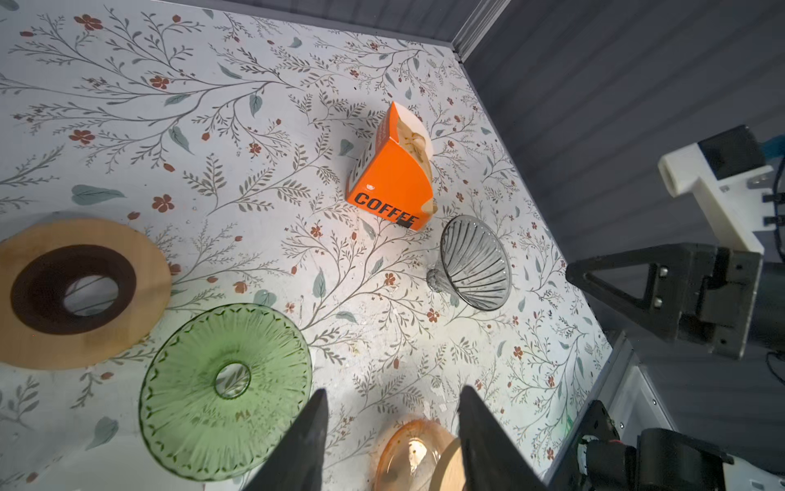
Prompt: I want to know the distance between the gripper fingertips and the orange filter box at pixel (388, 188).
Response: 259 millimeters

